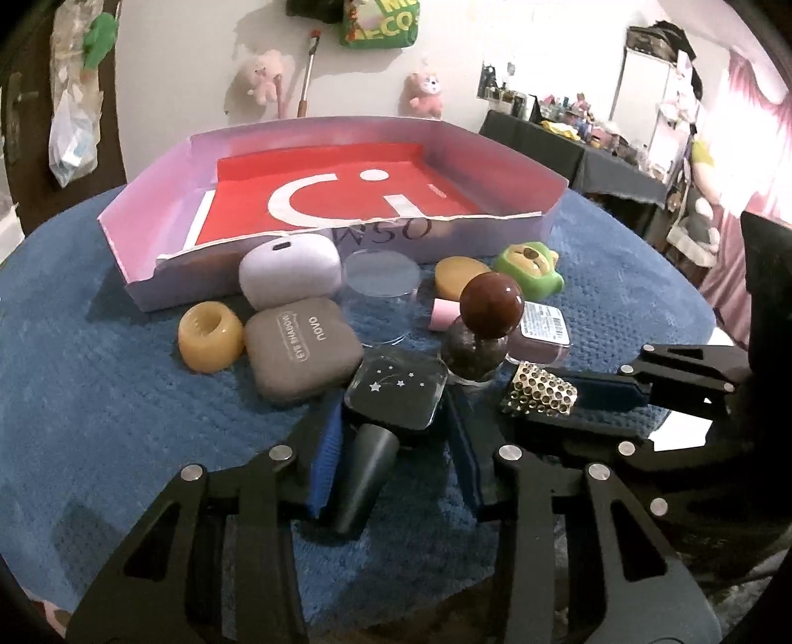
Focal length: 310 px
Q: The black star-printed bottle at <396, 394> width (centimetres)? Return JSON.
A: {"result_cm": 3.4}
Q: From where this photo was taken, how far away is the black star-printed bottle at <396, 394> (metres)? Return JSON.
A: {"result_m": 0.111}
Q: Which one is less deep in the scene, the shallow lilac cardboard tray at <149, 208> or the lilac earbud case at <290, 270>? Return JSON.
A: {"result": "lilac earbud case"}
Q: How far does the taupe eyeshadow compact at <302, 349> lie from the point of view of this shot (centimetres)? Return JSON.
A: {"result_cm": 12.3}
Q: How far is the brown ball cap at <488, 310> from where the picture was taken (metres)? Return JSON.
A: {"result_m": 0.110}
